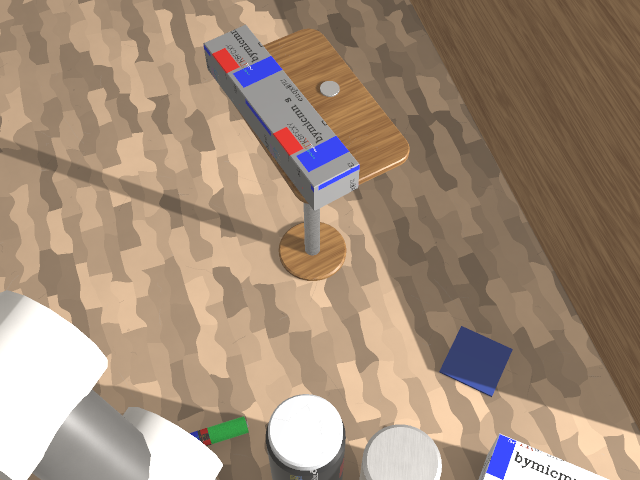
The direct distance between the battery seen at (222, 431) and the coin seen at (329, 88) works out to 37.5 cm.
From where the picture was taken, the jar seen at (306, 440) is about 76.5 cm away.
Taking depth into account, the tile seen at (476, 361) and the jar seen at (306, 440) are 26.9 cm apart.
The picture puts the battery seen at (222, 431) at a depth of 89.5 cm.
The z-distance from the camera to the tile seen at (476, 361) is 95.2 cm.
